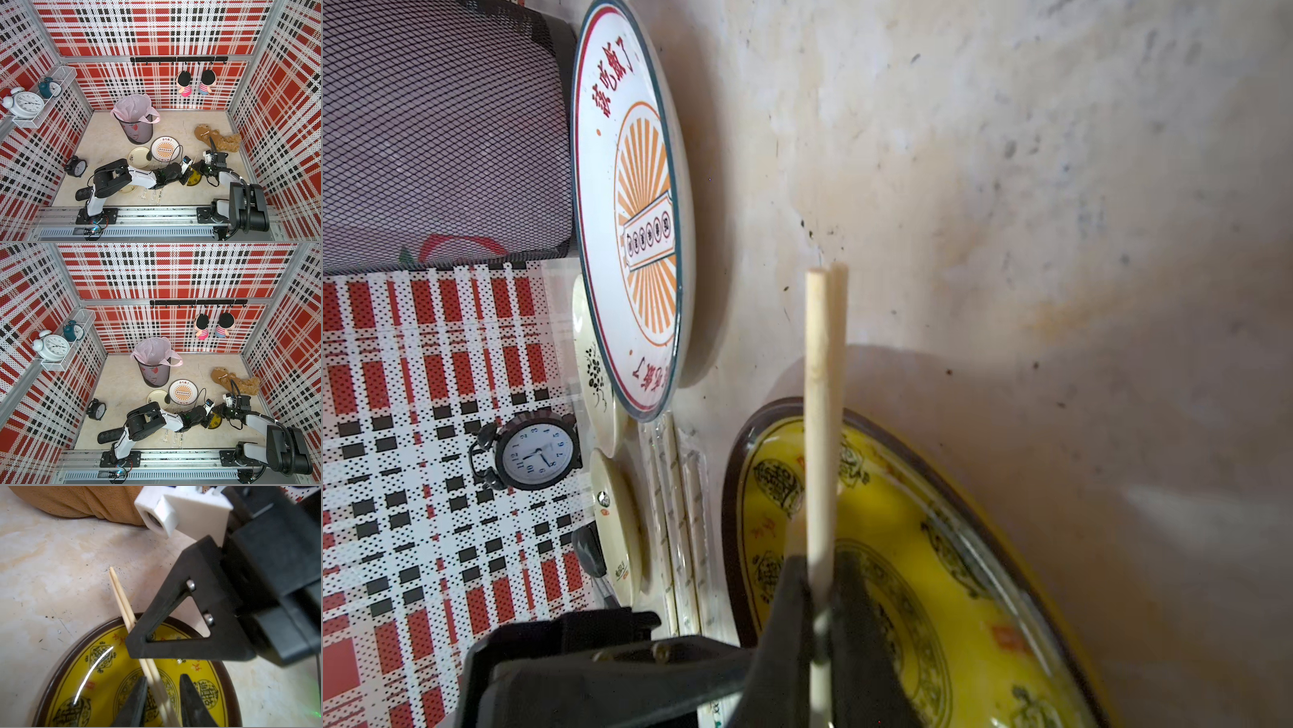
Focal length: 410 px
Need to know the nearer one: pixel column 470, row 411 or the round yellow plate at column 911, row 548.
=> the round yellow plate at column 911, row 548
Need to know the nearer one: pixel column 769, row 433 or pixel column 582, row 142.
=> pixel column 769, row 433
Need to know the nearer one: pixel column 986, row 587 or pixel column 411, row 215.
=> pixel column 986, row 587
